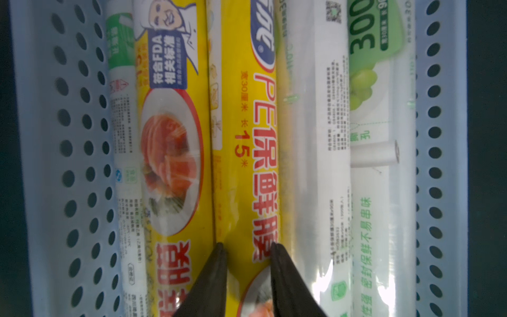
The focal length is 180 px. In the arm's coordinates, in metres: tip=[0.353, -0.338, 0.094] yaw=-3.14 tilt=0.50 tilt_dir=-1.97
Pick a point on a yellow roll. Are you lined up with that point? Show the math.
Yellow roll: at (244, 164)
Going straight down, the gripper lands at: (250, 254)
Gap right in the picture ~ -0.005 m
Gap up in the picture ~ 0.046 m
Picture right, in the arm's axes = (cos(yaw), sin(yaw)) = (cos(-3.14), sin(-3.14)) = (-1.000, -0.002)
Picture up, in the arm's axes = (-sin(yaw), cos(yaw)) = (0.002, -1.000)
Move = gap right * picture right + gap up * picture up = -0.005 * (-1.000, -0.002) + 0.046 * (0.002, -1.000) = (0.005, -0.046) m
Goal = tip + move = (0.353, -0.338) + (0.005, -0.046) = (0.358, -0.384) m
Length of the move = sqrt(0.005**2 + (-0.046)**2) = 0.046 m
Lined up (within 0.02 m)? 0.046 >= 0.02, so no
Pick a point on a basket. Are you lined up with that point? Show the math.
Basket: at (68, 164)
Going straight down, the gripper lands at: (250, 254)
Gap right in the picture ~ -0.095 m
Gap up in the picture ~ 0.045 m
Picture right, in the arm's axes = (cos(yaw), sin(yaw)) = (cos(-3.14), sin(-3.14)) = (-1.000, -0.002)
Picture up, in the arm's axes = (-sin(yaw), cos(yaw)) = (0.002, -1.000)
Move = gap right * picture right + gap up * picture up = -0.095 * (-1.000, -0.002) + 0.045 * (0.002, -1.000) = (0.095, -0.045) m
Goal = tip + move = (0.353, -0.338) + (0.095, -0.045) = (0.448, -0.383) m
Length of the move = sqrt(0.095**2 + (-0.045)**2) = 0.105 m
Lined up (within 0.02 m)? 0.105 >= 0.02, so no
